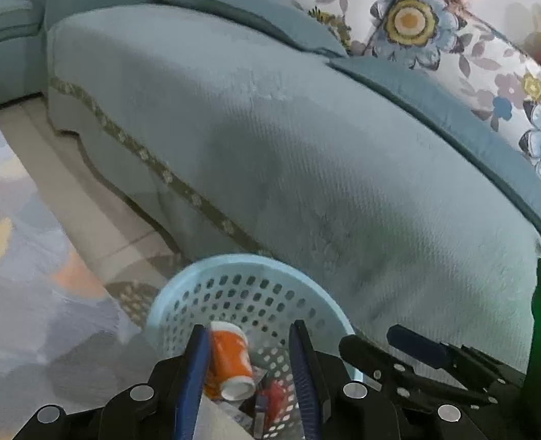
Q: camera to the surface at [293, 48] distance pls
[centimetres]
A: 69
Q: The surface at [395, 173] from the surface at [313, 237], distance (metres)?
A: 0.15
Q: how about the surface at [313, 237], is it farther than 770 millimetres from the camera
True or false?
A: False.
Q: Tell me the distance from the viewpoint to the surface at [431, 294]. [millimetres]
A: 377
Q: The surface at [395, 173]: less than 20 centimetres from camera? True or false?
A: False.
